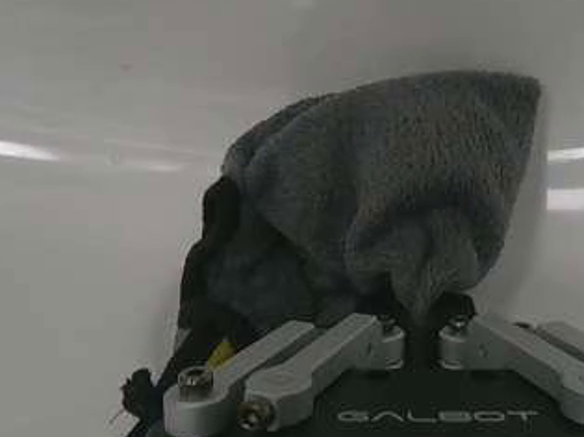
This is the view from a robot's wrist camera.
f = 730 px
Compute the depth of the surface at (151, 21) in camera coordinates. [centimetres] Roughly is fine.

23 centimetres.

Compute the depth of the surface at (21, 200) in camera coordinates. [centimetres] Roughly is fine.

27 centimetres.

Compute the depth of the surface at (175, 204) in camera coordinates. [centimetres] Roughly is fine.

25 centimetres.

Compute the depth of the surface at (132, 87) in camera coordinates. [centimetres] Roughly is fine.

25 centimetres.

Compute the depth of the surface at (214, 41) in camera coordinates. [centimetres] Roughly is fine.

22 centimetres.

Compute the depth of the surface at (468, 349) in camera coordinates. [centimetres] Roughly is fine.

15 centimetres.

